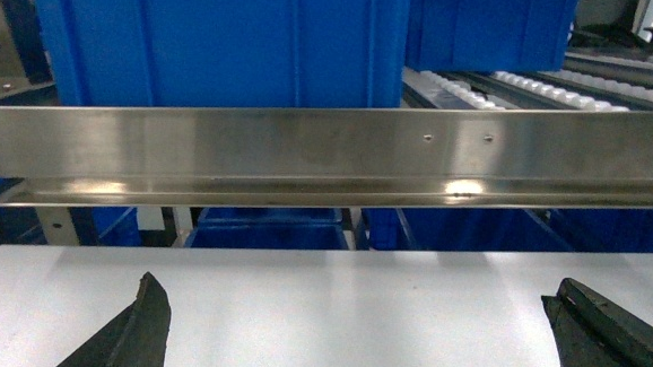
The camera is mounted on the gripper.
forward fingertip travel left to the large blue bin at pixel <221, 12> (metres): 0.347
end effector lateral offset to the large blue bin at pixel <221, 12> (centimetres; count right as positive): -9.5
